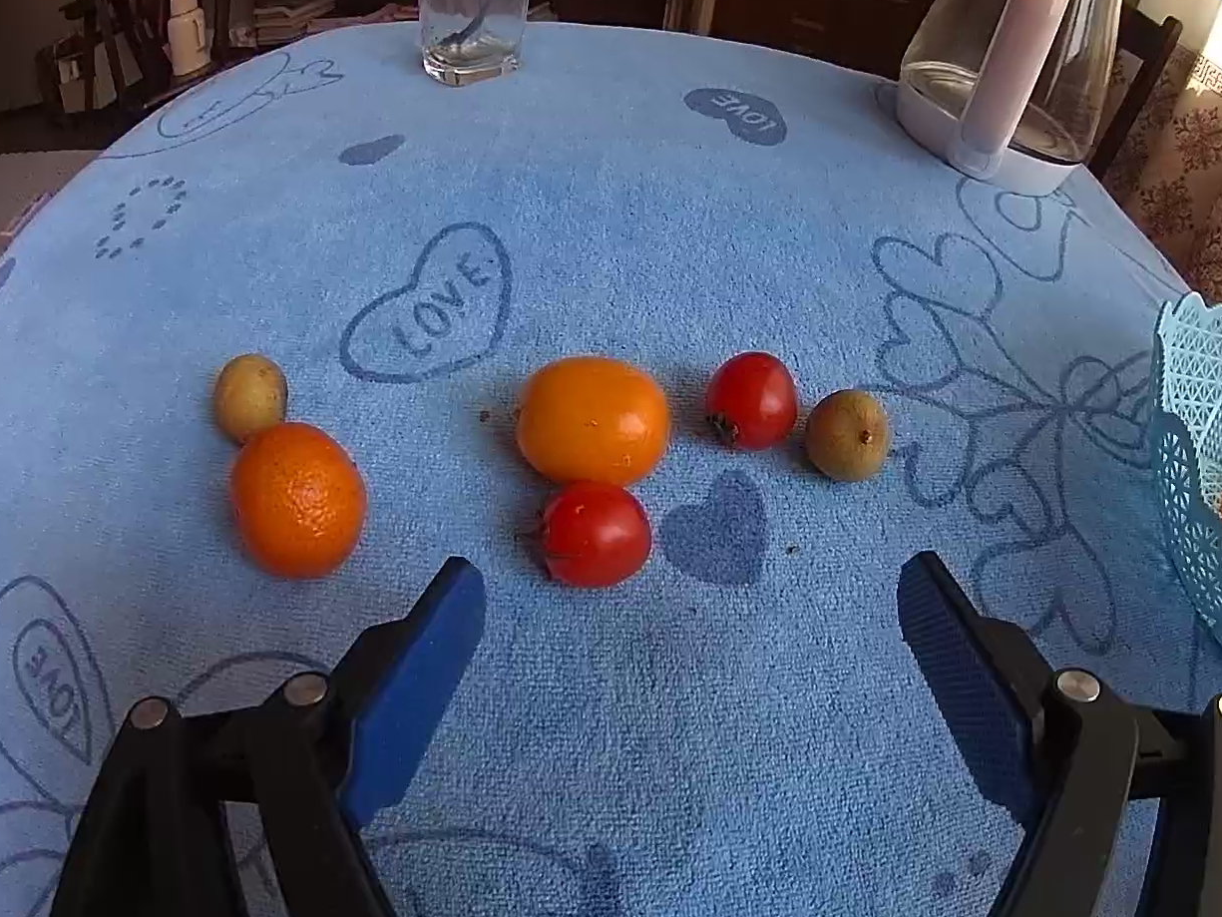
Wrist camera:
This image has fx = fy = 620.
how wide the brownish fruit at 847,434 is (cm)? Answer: 2.6 cm
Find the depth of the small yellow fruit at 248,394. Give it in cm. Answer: 14.5 cm
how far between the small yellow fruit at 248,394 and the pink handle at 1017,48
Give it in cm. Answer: 37.6 cm
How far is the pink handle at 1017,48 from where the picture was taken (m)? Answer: 0.260 m
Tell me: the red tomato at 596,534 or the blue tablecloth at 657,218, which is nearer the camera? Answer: The red tomato
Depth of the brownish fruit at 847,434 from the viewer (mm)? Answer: 175 mm
